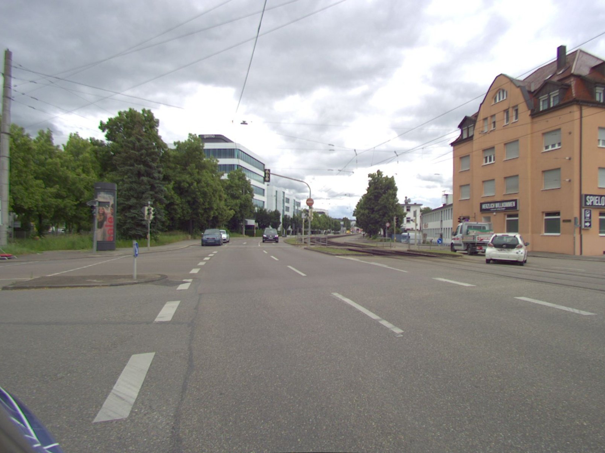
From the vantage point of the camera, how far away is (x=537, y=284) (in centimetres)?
817

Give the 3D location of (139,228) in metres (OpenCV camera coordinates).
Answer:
(-14.59, 0.14, 34.57)

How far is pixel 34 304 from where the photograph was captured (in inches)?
292

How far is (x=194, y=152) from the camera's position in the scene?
50123 millimetres

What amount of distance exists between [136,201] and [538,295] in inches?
1334

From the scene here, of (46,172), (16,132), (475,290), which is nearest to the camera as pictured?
(475,290)

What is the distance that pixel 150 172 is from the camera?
35169mm

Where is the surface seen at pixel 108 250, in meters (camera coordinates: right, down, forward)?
(-14.00, 1.72, 28.00)

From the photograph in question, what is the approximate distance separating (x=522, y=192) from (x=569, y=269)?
22430mm

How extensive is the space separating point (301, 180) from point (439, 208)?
51.4 meters

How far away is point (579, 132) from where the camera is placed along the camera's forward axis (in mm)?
28495

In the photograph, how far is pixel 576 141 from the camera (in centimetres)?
2841

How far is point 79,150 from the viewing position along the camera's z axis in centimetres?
5860

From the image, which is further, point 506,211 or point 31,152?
point 31,152

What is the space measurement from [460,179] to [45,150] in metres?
50.9

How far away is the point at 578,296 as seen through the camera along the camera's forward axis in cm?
679

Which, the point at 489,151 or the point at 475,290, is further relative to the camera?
the point at 489,151

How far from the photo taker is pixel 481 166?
3790cm

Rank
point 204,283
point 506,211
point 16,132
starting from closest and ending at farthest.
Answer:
point 204,283 < point 506,211 < point 16,132

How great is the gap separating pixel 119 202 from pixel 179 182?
15.0 m

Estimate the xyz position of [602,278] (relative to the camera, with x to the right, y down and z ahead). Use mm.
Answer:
(8373, 1425, 10169)

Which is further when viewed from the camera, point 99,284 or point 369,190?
point 369,190

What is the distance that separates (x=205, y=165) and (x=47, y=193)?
58.7ft
